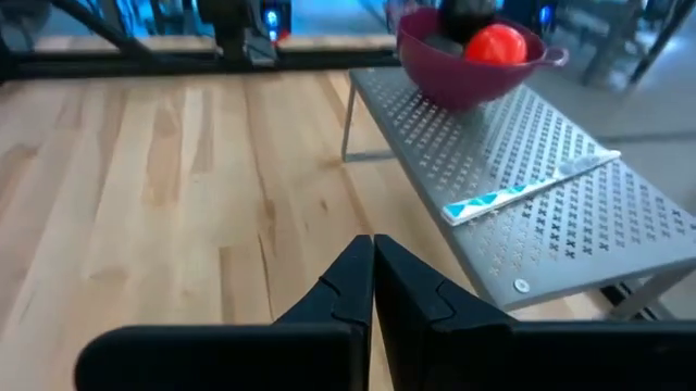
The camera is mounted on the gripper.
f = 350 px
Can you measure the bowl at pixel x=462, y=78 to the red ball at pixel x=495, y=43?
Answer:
41 millimeters
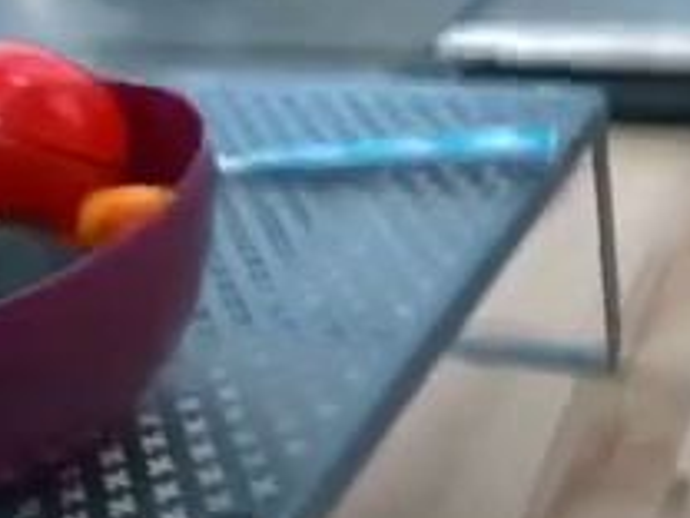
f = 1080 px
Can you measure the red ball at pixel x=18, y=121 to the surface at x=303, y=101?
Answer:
206 millimeters
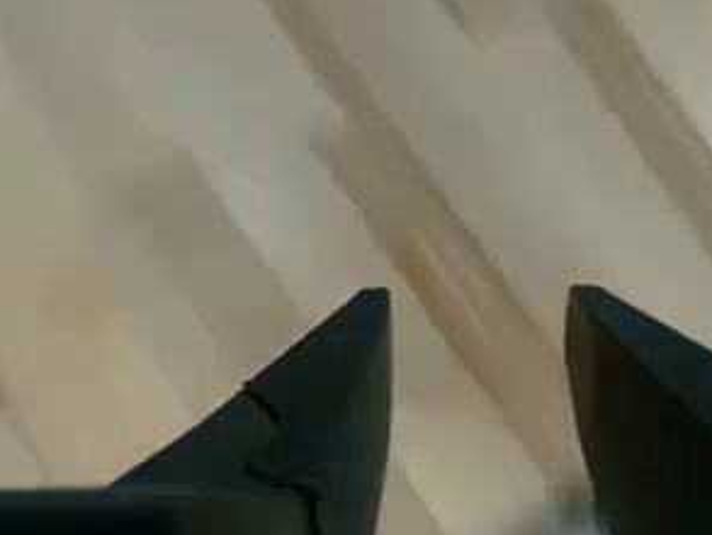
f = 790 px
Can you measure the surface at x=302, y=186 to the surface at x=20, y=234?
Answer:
90 millimeters
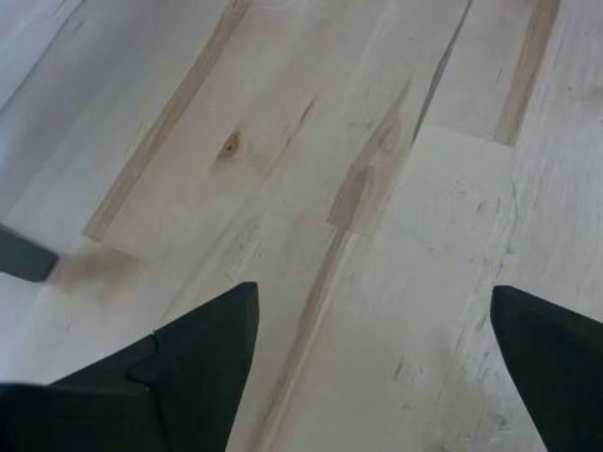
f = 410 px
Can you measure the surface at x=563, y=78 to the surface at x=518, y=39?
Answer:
31 millimeters
